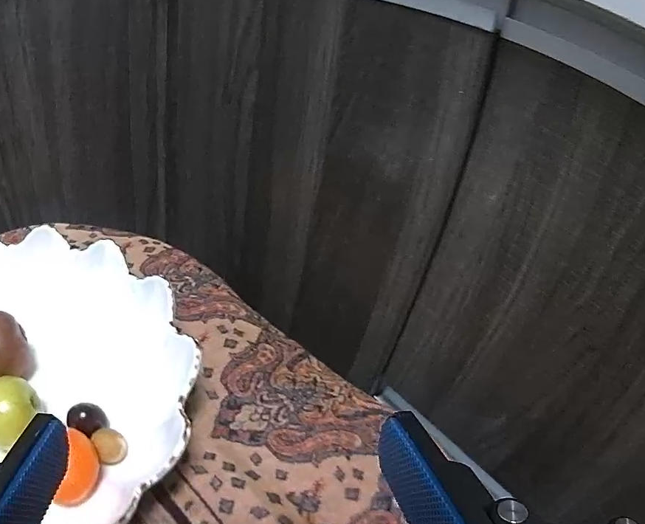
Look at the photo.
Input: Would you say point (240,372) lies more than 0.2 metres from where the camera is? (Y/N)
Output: Y.
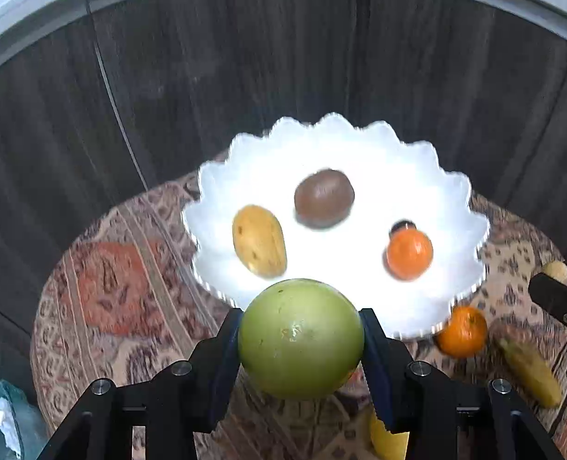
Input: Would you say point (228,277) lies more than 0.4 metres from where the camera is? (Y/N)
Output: N.
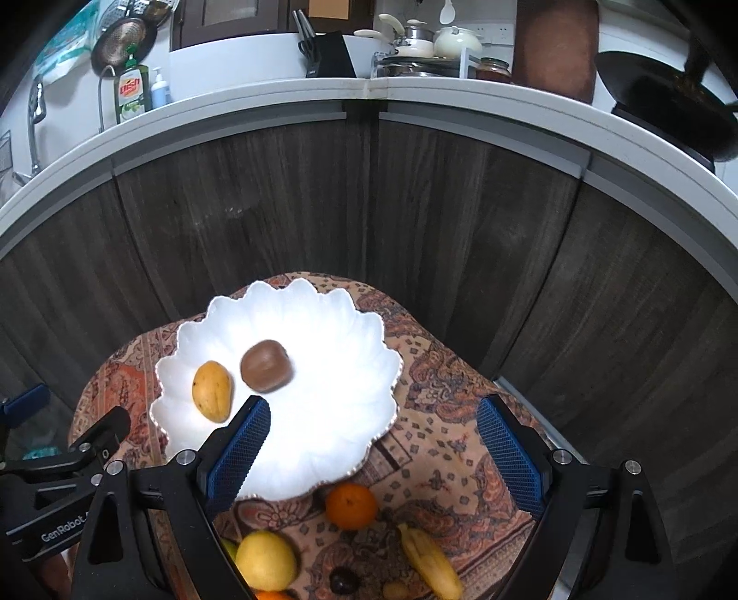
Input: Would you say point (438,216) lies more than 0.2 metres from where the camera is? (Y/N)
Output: Y.
